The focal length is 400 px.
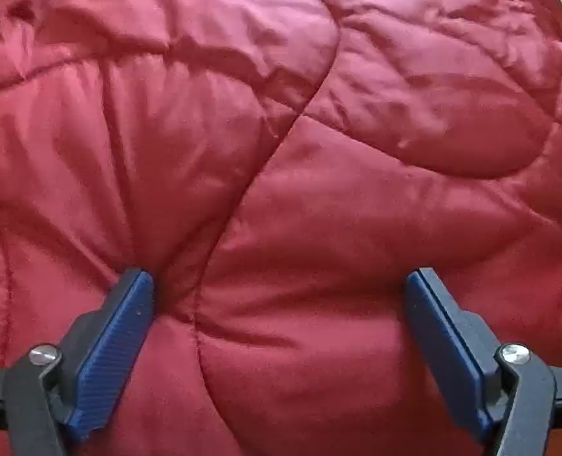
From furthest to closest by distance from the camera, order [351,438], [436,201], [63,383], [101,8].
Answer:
1. [101,8]
2. [436,201]
3. [351,438]
4. [63,383]

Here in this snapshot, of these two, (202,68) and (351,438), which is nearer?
(351,438)

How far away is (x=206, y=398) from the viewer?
9.5cm

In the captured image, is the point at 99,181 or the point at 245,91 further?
the point at 245,91

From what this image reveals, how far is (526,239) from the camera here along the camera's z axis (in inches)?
4.89

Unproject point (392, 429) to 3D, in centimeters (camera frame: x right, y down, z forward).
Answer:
(3.1, 5.9, 10.0)

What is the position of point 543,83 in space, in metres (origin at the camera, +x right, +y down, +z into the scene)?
(0.138, -0.069, 0.164)

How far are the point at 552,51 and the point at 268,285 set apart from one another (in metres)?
0.215

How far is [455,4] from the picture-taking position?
0.181m

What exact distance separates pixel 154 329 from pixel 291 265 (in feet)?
0.137

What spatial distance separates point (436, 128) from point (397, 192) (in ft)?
0.113

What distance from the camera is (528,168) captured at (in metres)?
0.137

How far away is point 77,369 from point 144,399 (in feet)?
0.086

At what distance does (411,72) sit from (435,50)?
0.022m

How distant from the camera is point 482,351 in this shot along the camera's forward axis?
0.253ft

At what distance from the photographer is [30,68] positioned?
5.11 inches

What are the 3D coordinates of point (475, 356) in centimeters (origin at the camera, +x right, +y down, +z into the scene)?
(4.1, 2.9, 7.6)

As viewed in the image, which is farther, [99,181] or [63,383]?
[99,181]

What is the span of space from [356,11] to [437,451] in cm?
18.2

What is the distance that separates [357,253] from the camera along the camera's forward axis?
11.2 centimetres

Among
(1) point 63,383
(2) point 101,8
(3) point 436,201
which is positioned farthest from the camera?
(2) point 101,8

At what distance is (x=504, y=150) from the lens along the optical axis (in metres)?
0.137

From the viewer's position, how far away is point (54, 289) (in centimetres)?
9.5
